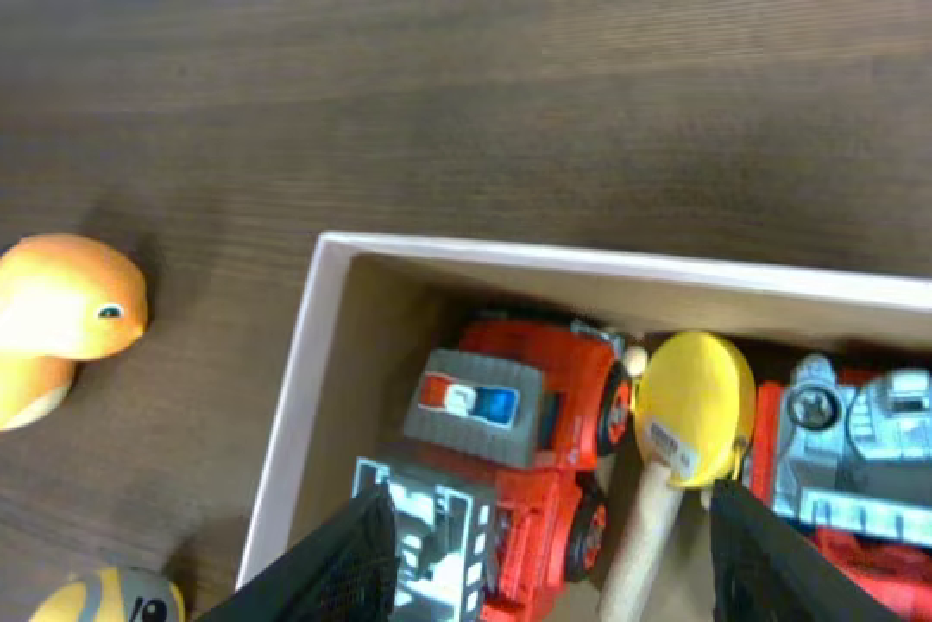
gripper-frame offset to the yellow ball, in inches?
left 7.2 in; down 5.6 in; forward 3.7 in
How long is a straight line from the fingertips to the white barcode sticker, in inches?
approx. 3.7 in
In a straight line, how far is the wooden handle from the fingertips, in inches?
approx. 4.4 in
